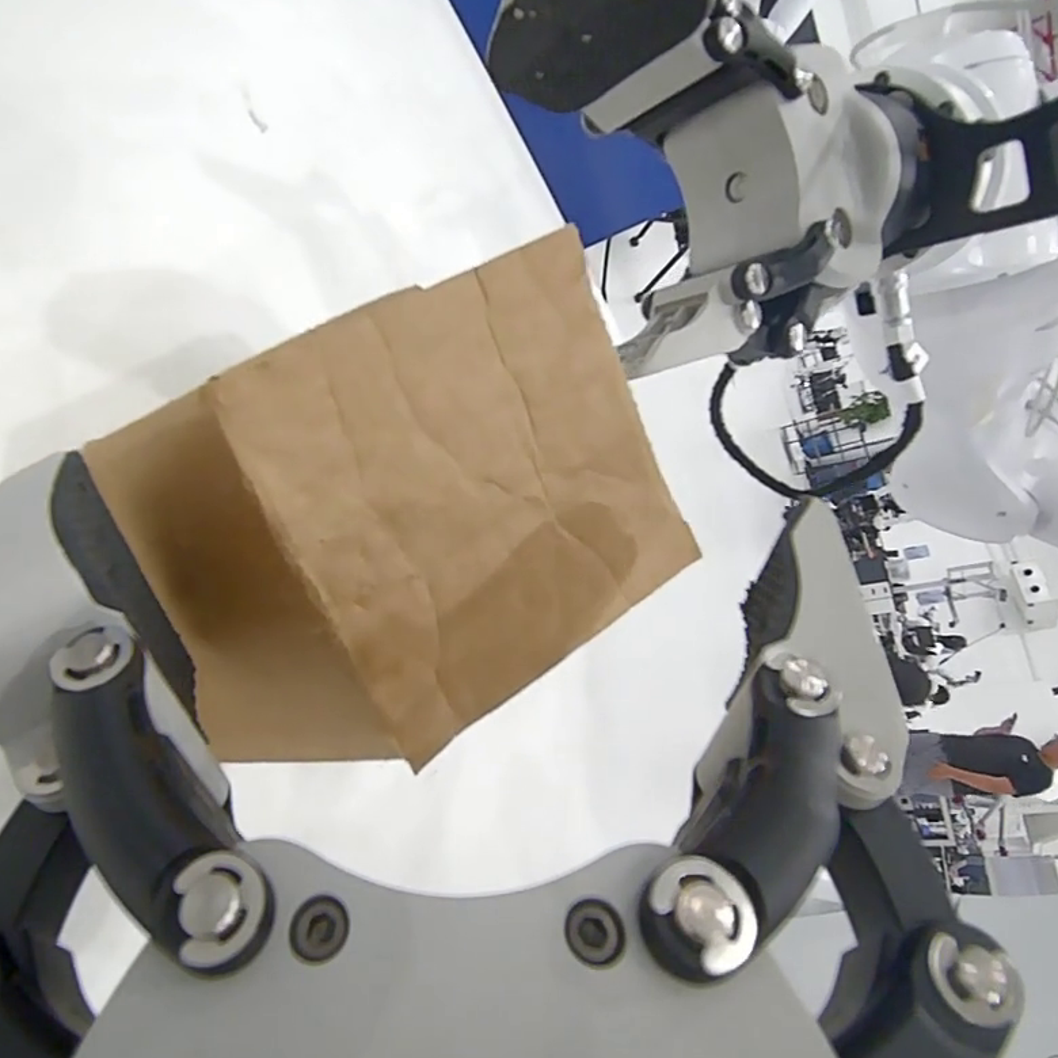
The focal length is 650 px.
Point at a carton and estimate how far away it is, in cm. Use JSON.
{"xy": [423, 507], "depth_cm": 12.6}
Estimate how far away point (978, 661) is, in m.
5.798
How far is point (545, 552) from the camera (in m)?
0.138
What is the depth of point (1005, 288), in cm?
28.7
